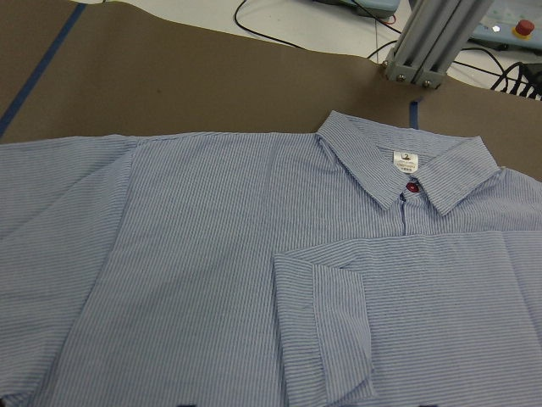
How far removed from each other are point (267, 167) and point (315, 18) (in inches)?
17.26

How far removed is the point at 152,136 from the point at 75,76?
109 millimetres

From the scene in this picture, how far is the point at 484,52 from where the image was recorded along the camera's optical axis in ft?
2.339

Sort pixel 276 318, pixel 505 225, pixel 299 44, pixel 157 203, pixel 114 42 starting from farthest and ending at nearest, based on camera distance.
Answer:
1. pixel 299 44
2. pixel 114 42
3. pixel 505 225
4. pixel 157 203
5. pixel 276 318

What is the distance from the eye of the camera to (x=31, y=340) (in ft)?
0.864

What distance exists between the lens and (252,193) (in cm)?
35.3

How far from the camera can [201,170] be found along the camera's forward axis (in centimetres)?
35.9

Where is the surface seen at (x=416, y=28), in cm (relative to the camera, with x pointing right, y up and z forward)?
(15.0, 18.0, 40.6)

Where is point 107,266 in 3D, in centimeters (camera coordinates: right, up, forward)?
(-12.5, -4.9, 29.9)

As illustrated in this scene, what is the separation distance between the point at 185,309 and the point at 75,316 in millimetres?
75

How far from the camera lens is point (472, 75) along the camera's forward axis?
0.667 meters

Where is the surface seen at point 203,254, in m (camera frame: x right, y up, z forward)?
(-0.055, -0.042, 0.313)

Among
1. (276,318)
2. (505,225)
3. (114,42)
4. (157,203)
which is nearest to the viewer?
(276,318)

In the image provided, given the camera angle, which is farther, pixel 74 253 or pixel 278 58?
pixel 278 58

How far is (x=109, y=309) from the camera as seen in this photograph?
0.281 metres

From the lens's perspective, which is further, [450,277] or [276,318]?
[450,277]

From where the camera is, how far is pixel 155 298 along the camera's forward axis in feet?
0.953

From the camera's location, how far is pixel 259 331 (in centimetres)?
29.1

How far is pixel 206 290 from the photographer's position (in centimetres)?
30.2

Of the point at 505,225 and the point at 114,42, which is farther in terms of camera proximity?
the point at 114,42

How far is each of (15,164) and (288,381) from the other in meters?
0.283

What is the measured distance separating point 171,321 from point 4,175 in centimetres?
18.8

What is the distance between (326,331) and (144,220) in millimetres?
171
